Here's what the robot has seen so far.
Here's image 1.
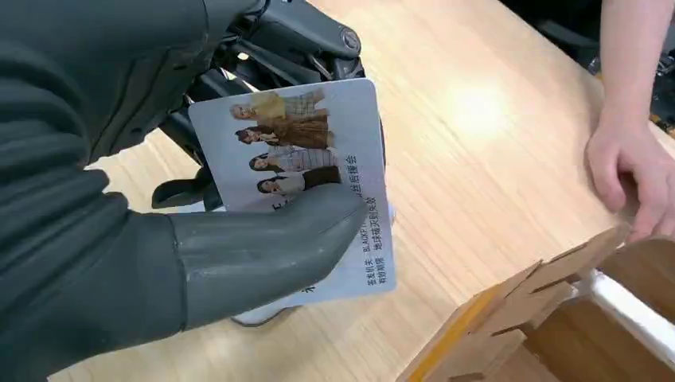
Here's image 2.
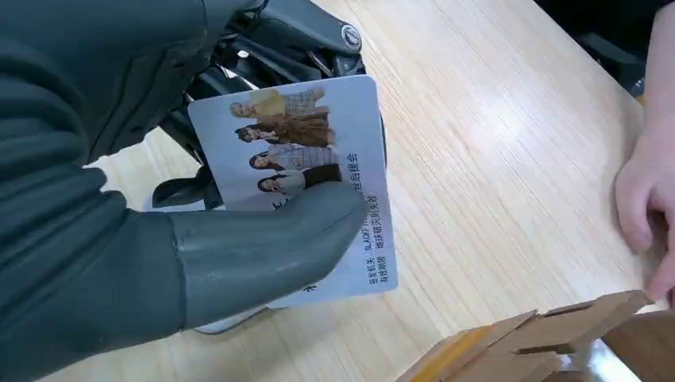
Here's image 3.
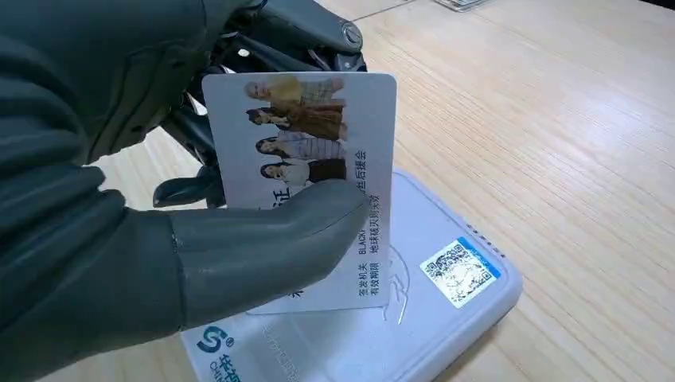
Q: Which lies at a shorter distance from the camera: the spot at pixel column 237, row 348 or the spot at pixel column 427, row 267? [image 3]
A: the spot at pixel column 237, row 348
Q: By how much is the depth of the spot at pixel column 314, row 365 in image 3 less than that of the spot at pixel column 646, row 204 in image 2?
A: 0.178 m
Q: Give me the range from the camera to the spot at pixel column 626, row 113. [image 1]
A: 0.361 m
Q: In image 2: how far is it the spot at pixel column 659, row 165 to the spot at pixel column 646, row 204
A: 0.041 m
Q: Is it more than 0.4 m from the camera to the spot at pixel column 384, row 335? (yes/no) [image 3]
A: no
